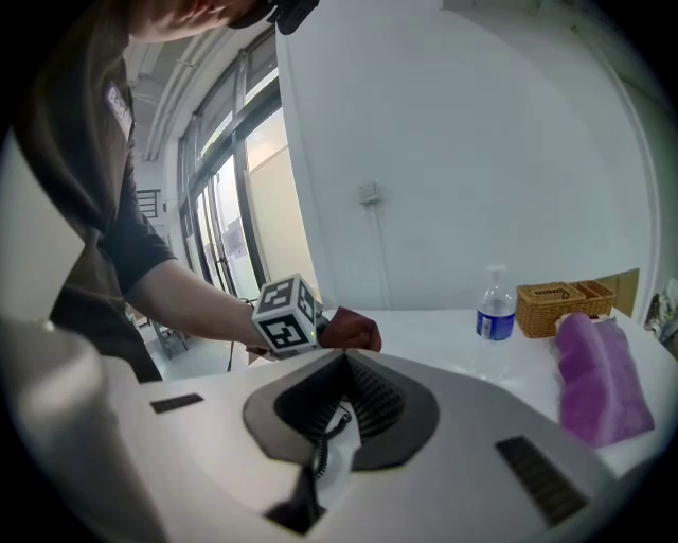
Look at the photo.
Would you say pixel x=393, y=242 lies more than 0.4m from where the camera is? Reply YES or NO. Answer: YES
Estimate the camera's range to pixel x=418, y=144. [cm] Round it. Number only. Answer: 50
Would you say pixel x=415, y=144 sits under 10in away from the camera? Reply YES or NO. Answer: NO
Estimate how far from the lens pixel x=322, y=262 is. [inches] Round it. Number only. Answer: 31
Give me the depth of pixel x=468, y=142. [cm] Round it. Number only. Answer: 41
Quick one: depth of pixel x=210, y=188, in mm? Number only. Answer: 1588
